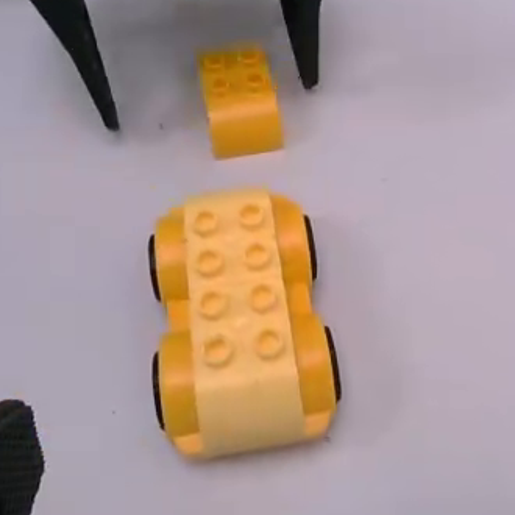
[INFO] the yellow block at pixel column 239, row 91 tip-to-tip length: 0.050 metres.
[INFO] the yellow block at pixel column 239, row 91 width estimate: 0.031 metres.
